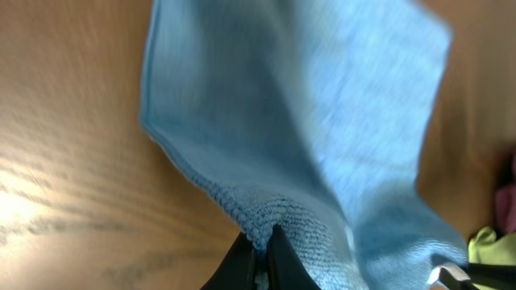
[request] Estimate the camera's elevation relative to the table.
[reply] 7.0 in
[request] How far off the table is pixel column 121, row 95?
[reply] 0.0 in
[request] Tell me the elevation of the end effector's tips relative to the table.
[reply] 3.9 in
